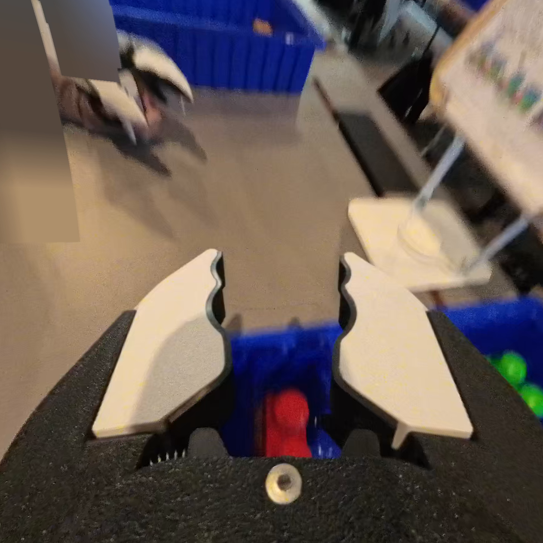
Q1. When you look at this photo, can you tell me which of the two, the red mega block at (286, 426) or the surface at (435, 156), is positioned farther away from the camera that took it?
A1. surface at (435, 156)

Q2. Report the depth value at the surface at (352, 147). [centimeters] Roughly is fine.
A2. 60

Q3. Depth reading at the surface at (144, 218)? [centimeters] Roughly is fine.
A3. 38

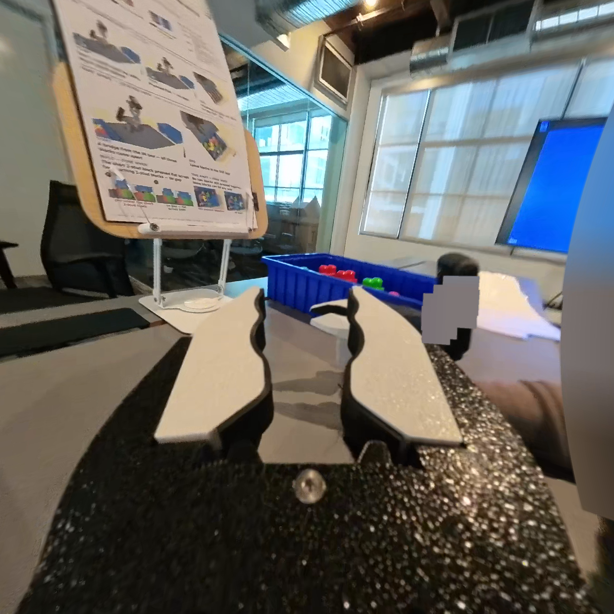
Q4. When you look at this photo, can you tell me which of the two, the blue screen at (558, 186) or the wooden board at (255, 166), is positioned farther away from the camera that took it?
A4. blue screen

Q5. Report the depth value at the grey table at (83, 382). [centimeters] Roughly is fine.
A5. 30

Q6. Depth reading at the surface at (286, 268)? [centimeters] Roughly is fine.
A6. 58

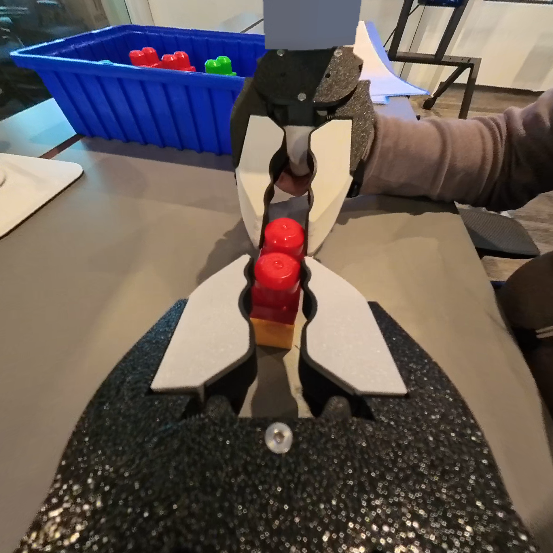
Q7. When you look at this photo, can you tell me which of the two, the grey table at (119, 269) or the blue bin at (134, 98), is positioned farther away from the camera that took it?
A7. blue bin

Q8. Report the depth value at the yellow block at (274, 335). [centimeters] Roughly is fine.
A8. 17

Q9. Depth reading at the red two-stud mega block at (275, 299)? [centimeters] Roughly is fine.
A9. 14

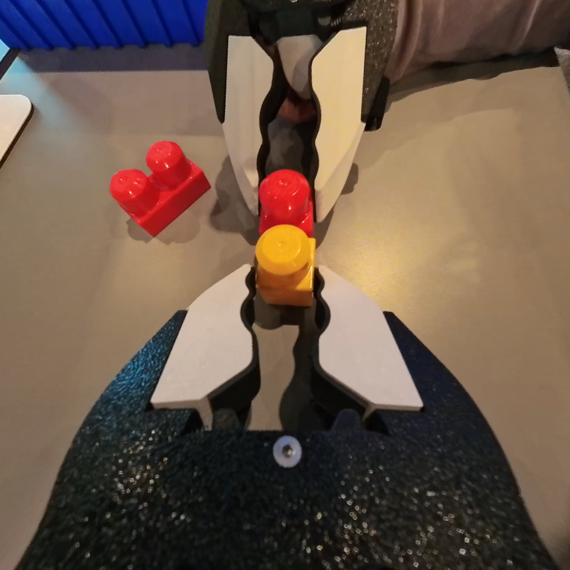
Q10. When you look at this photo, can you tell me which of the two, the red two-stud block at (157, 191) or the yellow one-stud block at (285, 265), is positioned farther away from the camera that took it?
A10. red two-stud block

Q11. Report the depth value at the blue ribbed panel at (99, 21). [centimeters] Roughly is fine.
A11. 26

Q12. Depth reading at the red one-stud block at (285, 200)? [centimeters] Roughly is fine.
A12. 12

